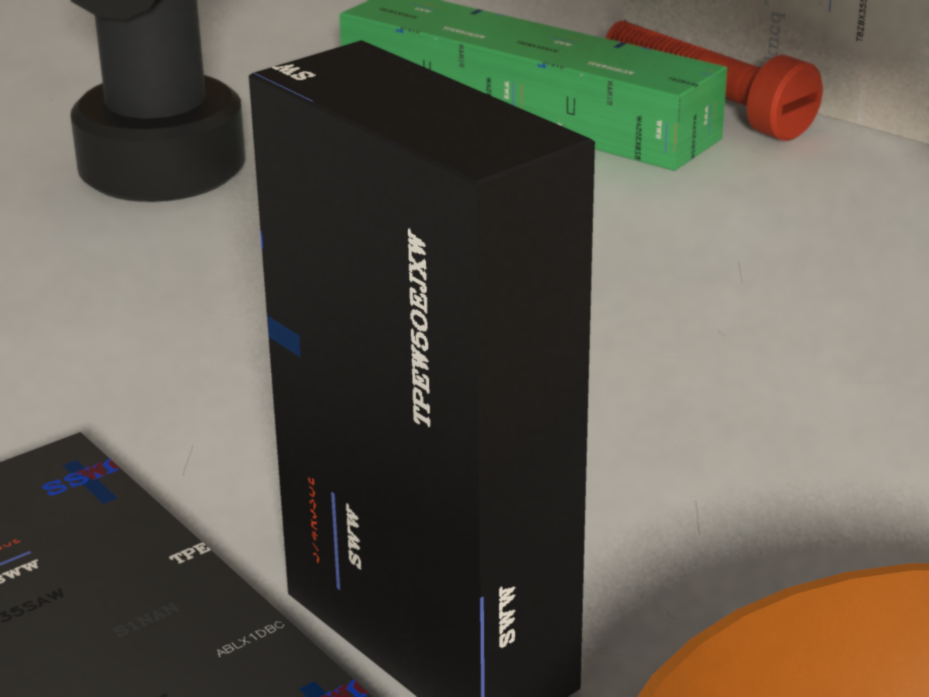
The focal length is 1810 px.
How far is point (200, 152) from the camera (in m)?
0.797
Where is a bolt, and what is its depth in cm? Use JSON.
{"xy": [764, 90], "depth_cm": 83.7}
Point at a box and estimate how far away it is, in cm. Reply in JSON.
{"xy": [558, 75], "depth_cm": 84.3}
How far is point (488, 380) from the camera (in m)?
0.441
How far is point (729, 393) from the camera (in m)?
0.659
